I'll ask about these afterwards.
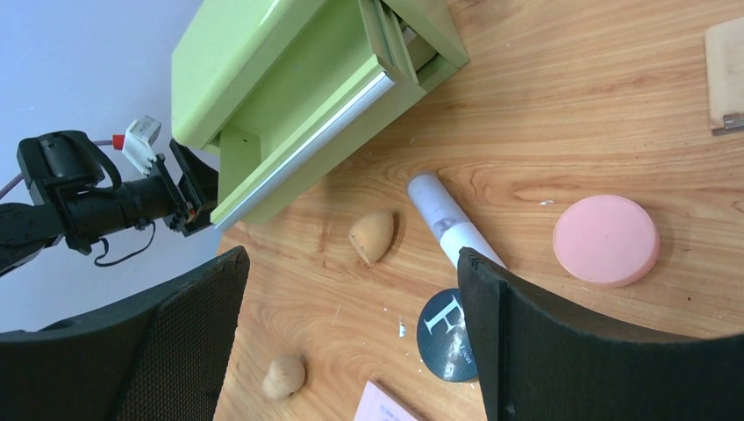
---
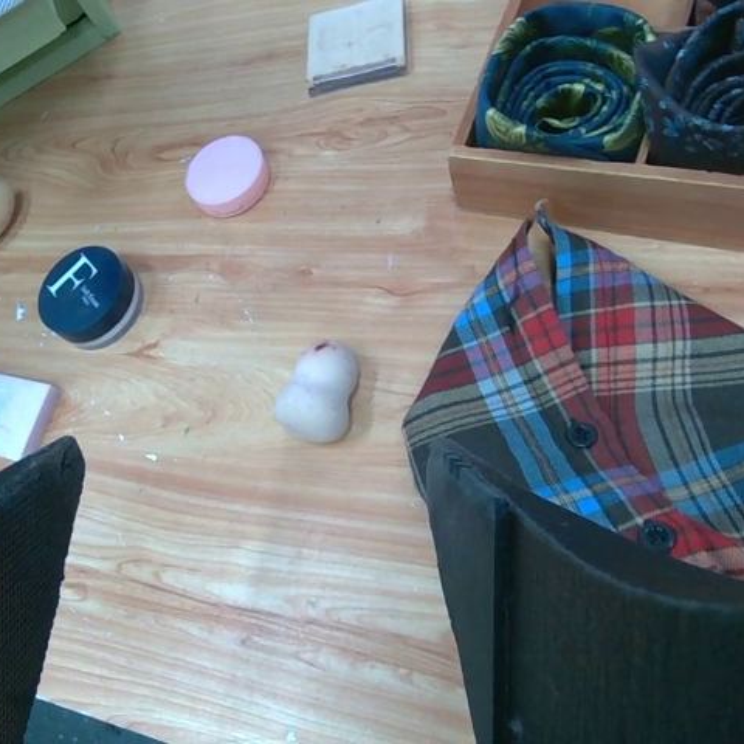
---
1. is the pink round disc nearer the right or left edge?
Left.
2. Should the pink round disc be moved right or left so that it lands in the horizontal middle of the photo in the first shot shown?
Left.
